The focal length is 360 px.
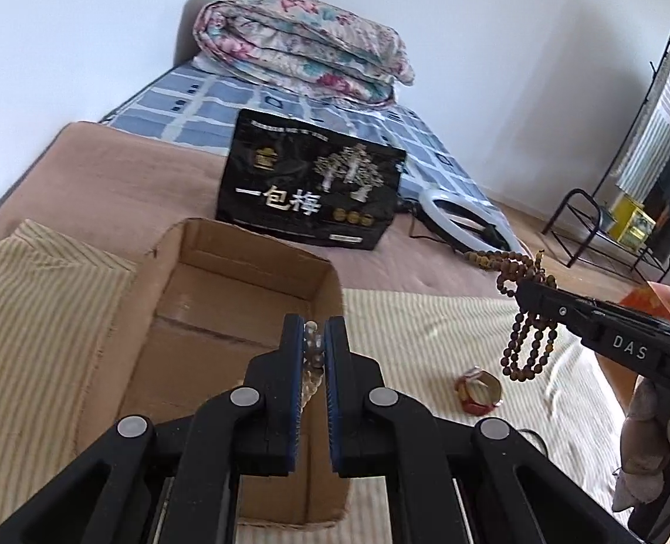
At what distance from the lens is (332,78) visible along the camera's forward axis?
42.03 inches

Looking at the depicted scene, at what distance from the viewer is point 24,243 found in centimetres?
27.5

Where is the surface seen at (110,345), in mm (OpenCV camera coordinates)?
(-152, 55, 211)

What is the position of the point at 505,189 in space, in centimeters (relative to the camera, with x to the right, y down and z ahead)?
(106.8, -48.4, 203.4)

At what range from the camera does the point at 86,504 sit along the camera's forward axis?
0.159 ft

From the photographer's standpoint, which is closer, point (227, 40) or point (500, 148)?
point (227, 40)

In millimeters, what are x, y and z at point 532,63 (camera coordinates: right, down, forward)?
(1084, -1070, 1482)

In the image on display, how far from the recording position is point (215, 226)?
1.121ft

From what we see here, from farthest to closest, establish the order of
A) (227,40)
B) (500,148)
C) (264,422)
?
(500,148)
(227,40)
(264,422)

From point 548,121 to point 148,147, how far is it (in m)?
2.089

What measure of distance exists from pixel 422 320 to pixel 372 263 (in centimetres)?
11.3

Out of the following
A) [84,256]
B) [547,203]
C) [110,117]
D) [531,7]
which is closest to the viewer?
[84,256]

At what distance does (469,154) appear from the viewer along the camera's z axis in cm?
185.1

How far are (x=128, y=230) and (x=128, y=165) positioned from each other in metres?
0.151

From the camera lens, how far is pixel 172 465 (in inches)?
2.55

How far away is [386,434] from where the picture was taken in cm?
7.4

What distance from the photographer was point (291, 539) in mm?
215

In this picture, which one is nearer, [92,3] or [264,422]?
[264,422]

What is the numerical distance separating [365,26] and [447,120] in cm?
88.5

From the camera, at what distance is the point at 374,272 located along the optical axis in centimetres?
49.9

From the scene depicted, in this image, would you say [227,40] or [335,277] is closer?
[335,277]

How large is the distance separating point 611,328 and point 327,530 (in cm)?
23.8

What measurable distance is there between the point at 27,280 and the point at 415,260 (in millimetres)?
521
